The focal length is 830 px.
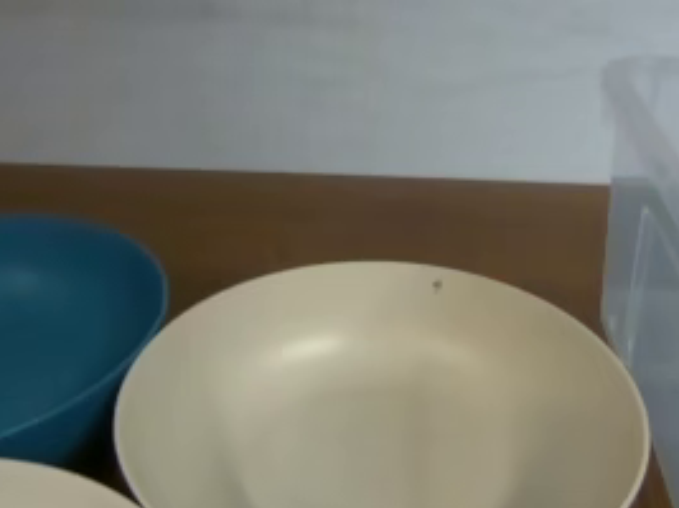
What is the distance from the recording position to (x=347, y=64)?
1.944 feet

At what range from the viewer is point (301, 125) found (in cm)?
61.7

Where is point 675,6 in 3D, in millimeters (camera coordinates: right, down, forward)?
(226, -167, 552)

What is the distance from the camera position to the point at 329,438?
1.188 ft

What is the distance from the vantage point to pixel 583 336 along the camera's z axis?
1.133 ft

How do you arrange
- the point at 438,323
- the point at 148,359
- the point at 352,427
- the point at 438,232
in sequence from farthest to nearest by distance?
1. the point at 438,232
2. the point at 438,323
3. the point at 352,427
4. the point at 148,359

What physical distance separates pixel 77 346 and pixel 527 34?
0.362 meters

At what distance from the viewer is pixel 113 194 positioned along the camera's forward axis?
1.978ft

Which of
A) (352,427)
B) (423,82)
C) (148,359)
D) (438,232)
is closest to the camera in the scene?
(148,359)

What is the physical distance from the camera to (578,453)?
1.038 ft

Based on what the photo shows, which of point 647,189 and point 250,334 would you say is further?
point 250,334

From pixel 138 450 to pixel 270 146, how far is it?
0.366m

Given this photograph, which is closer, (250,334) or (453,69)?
(250,334)

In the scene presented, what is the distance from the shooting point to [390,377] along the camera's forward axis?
39.6 cm

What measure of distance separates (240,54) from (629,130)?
37.7 cm

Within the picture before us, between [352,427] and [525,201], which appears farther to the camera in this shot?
[525,201]

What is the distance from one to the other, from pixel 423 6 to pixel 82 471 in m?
0.380

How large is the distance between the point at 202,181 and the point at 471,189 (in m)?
0.200

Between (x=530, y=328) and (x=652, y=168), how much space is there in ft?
0.434

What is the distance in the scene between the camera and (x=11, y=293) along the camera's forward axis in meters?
0.454

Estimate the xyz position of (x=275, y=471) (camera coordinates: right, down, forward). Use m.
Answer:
(-0.026, 0.091, 0.345)

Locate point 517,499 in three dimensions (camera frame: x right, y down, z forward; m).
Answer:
(0.071, 0.098, 0.322)

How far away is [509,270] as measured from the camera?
1.640ft
